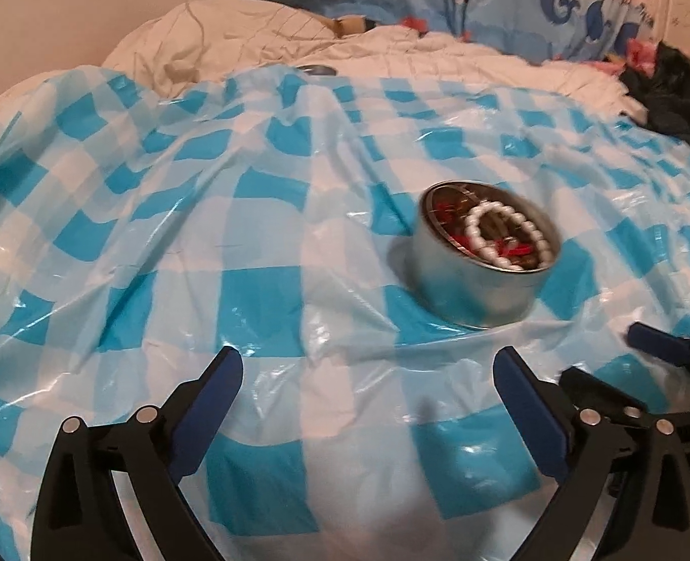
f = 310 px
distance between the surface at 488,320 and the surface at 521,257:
4.7 centimetres
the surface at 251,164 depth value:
24.0 centimetres
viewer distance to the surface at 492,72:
55.1 centimetres
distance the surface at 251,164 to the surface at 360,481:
23.8 centimetres
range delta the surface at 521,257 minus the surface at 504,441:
4.3 centimetres
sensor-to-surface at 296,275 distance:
18.6 centimetres
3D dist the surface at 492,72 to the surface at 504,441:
75.4 centimetres
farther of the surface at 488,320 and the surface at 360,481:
the surface at 488,320
